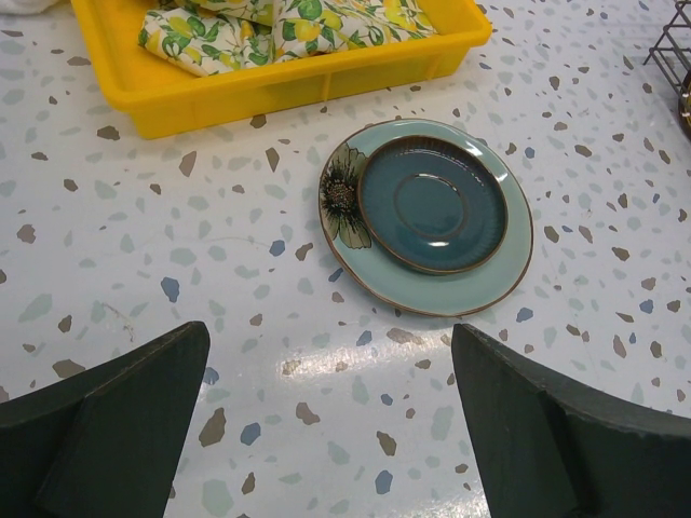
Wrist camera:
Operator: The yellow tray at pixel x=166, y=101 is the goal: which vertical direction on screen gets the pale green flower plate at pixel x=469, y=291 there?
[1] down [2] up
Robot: 2
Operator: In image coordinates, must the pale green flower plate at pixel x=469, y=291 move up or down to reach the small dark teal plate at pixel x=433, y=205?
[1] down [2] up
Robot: 2
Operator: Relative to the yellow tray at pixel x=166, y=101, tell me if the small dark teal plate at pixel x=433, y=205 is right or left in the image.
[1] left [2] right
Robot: 2
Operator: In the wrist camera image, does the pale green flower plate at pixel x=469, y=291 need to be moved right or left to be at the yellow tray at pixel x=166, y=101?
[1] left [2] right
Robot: 1
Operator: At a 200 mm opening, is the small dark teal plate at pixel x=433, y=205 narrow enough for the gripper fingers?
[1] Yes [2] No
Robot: 1
